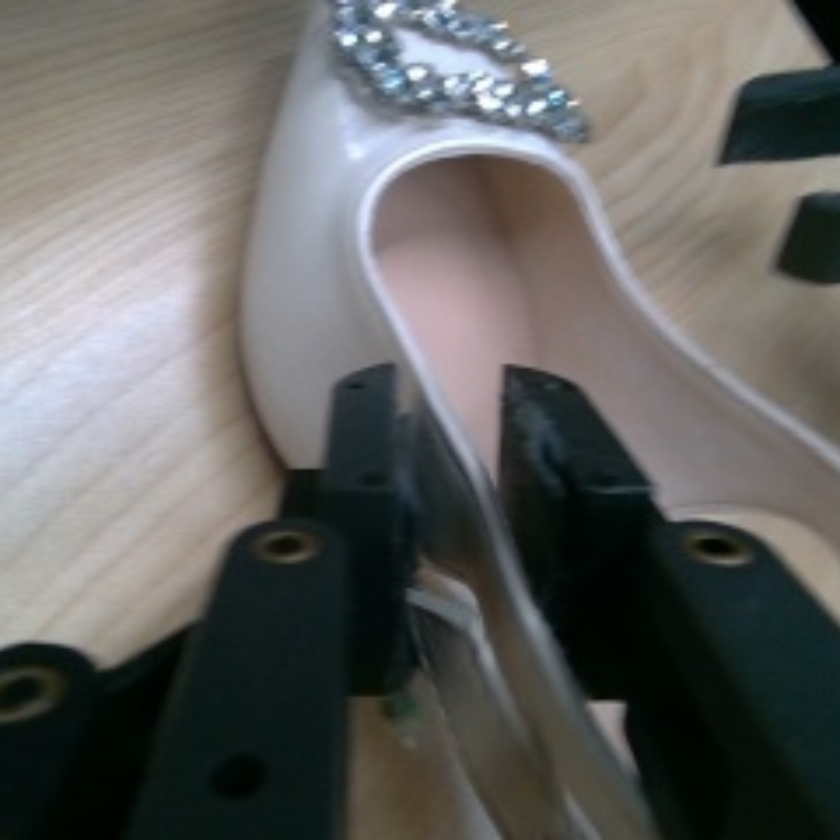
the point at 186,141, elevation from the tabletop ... 0 mm
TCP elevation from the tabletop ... 47 mm
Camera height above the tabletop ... 130 mm
